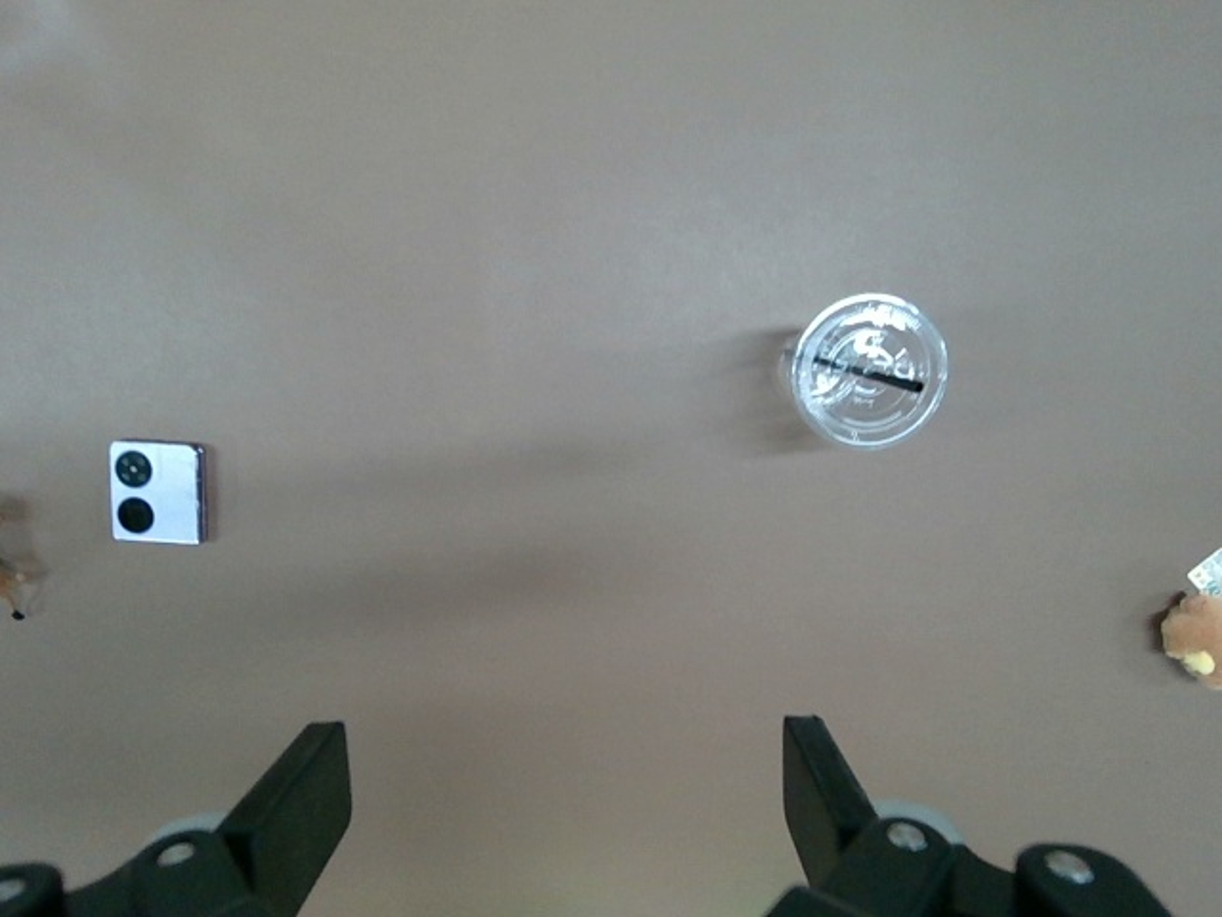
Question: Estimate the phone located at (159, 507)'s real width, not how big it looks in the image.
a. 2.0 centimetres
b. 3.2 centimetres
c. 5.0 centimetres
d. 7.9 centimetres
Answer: d. 7.9 centimetres

